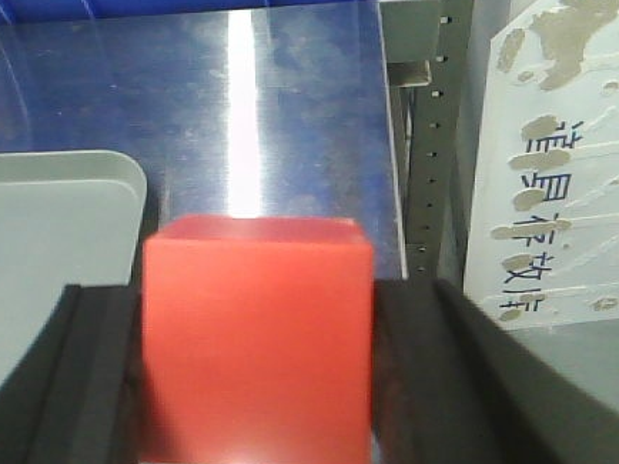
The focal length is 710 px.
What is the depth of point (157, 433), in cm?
10.5
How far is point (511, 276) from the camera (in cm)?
107.2
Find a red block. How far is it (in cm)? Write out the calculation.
Pixel: (257, 316)
Endpoints: (142, 343), (370, 345)
Size in the image = √((370 - 142)² + (345 - 343)²) = 228 px
Real size ≈ 3.3 cm
Depth = focal length · real size / size in the image = 710 · 3.3 / 228 = 10.3 cm
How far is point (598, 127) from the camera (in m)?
0.858
